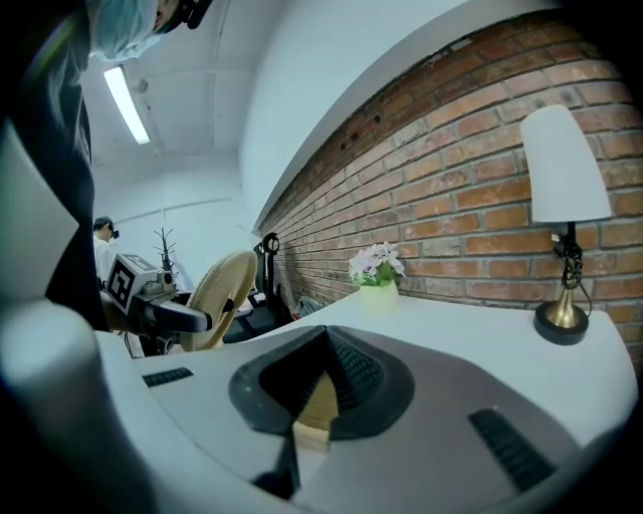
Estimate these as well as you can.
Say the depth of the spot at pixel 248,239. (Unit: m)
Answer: About 2.618 m
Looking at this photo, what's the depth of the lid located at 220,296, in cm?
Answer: About 20.2 cm
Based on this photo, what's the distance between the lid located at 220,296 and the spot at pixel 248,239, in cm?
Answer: About 273.9 cm
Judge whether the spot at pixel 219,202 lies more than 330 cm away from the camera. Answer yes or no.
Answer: No
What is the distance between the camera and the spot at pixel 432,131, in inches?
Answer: About 11.5 in
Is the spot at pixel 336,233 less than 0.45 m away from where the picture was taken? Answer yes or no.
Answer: No
